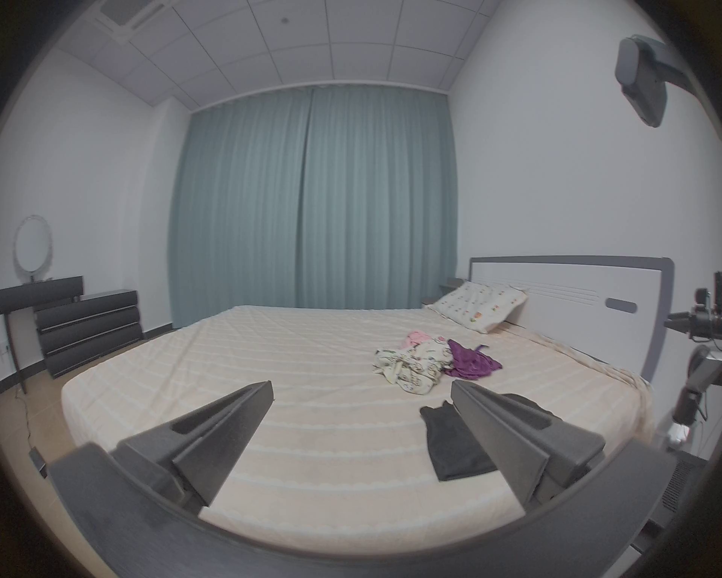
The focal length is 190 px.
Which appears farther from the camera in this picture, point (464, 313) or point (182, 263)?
point (182, 263)

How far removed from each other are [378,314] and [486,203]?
1259 millimetres

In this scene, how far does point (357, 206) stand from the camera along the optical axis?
178.5cm

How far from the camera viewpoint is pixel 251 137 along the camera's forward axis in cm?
162.7

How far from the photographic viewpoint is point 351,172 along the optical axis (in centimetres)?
174.6

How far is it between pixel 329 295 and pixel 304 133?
1731 millimetres

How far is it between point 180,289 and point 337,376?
93.07 inches

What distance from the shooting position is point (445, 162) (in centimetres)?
175.1

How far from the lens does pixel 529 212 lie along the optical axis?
90.7cm

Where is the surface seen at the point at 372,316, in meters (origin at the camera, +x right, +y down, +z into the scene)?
(0.085, 0.190, 1.375)

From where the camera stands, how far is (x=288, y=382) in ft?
1.804

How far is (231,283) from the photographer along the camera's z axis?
1810 millimetres

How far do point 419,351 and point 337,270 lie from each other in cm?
131.7

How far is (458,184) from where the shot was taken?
1.737 m

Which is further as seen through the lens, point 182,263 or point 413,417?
point 182,263

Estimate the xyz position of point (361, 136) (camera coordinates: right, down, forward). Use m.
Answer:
(0.012, -1.573, 1.701)

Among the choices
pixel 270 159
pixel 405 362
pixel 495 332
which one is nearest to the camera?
pixel 405 362

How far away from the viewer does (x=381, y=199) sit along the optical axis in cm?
178.6

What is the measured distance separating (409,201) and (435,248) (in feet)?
1.767

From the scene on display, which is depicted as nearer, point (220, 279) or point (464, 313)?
point (464, 313)

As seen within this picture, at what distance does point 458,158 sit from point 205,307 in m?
3.164

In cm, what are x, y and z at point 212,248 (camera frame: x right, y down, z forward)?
(-158.1, -43.2, 175.6)

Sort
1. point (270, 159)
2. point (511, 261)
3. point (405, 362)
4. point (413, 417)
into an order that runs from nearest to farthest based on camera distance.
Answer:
point (413, 417)
point (405, 362)
point (511, 261)
point (270, 159)
